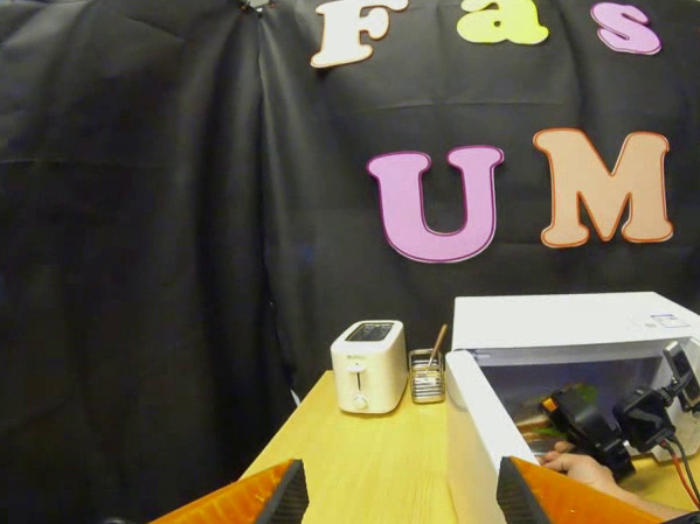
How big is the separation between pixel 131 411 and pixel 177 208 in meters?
0.441

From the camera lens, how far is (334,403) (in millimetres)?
748

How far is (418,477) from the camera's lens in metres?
0.471

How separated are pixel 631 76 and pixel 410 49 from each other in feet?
1.892

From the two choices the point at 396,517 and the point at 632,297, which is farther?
the point at 632,297

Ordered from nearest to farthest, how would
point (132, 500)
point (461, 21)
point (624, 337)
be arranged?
point (624, 337)
point (132, 500)
point (461, 21)

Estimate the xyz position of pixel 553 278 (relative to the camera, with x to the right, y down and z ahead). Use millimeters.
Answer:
(473, 35, 782)

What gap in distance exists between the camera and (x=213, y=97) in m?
0.775

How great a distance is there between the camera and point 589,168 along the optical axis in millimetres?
712

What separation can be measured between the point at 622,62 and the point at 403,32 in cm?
58.0

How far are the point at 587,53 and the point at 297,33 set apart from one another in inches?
31.24

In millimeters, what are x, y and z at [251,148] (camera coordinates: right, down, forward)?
(-257, -332, 902)

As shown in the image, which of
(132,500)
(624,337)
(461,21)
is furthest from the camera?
(461,21)

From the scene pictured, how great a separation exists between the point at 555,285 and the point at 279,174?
757 millimetres

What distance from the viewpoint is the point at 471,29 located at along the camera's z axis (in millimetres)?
766

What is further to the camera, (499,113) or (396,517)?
(499,113)

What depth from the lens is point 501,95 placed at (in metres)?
0.762

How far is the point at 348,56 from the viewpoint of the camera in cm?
87.5

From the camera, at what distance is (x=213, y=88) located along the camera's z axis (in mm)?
771

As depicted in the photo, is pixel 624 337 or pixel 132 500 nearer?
pixel 624 337

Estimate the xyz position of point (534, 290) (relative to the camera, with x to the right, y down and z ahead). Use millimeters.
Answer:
(433, 68, 802)

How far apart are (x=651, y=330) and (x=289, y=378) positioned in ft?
3.008

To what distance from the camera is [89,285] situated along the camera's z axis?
0.509m
